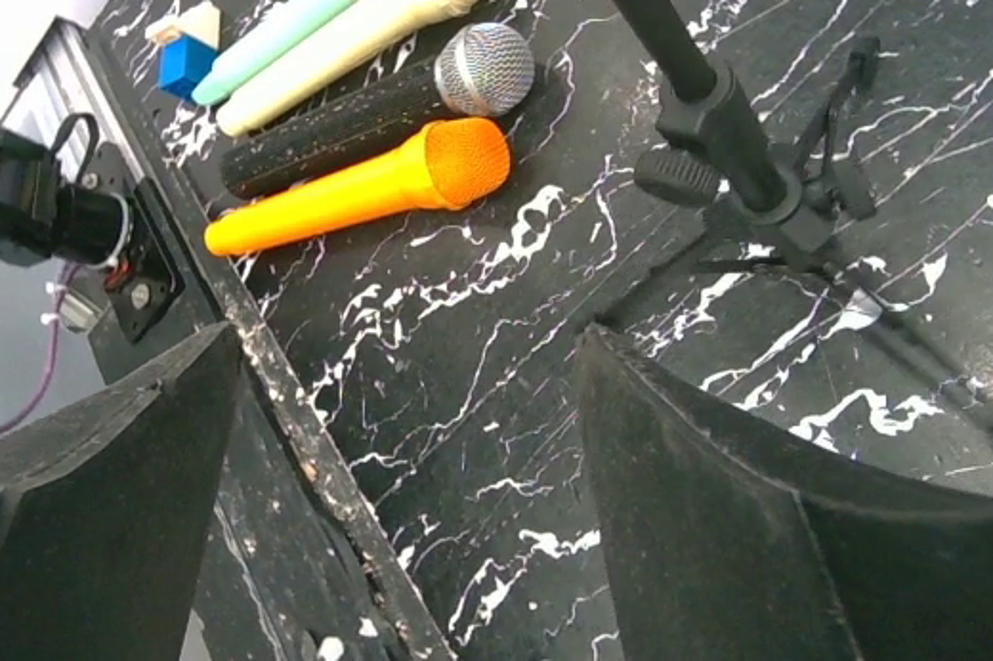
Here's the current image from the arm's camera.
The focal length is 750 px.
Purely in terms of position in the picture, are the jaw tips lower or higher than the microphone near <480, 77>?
lower

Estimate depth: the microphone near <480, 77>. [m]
0.39 m

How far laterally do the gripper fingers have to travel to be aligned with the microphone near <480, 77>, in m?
right by 0.04 m

